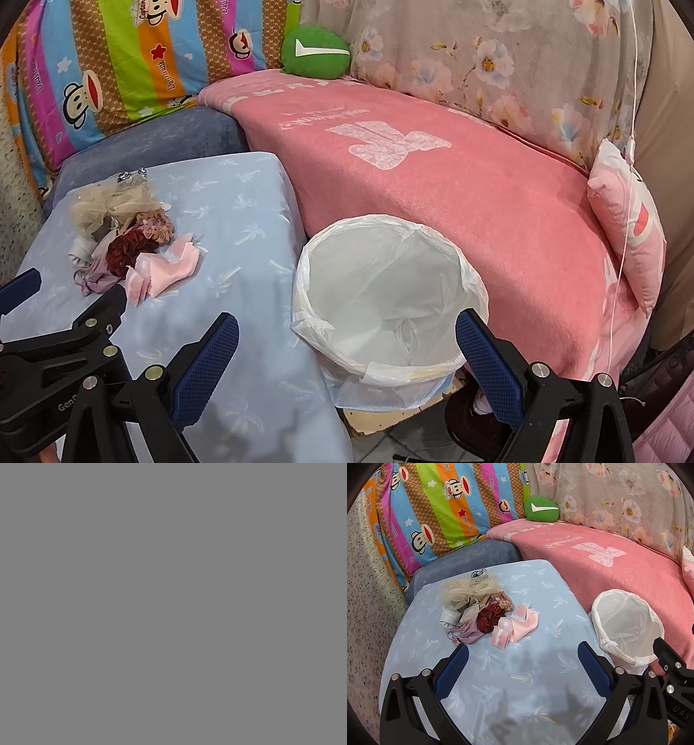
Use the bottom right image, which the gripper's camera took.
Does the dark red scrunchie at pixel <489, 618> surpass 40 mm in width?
Yep
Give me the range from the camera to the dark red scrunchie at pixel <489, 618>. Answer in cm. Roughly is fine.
30 cm
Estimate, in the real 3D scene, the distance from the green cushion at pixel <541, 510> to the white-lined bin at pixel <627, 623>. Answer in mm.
1196 mm
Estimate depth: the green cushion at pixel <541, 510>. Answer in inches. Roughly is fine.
41 in
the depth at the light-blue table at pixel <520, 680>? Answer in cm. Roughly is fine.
22 cm
